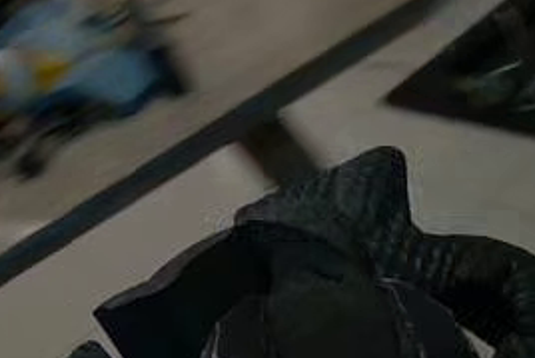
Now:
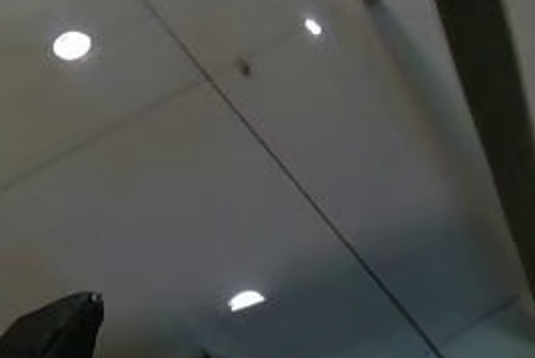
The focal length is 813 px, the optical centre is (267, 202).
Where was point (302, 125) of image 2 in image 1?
out of view
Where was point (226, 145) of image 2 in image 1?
out of view
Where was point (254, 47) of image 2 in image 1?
out of view
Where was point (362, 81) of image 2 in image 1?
out of view
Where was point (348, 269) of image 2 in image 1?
out of view
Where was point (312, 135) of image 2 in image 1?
out of view
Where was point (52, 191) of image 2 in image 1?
out of view
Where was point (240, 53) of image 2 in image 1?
out of view
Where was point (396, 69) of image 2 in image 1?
out of view
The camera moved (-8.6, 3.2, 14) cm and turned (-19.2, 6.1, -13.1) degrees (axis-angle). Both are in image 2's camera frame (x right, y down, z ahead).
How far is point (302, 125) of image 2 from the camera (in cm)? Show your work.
In image 1: out of view, so can't triangulate
Estimated depth ≈ 101.4 cm
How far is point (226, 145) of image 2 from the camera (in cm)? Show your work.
In image 1: out of view, so can't triangulate
Estimated depth ≈ 102.4 cm
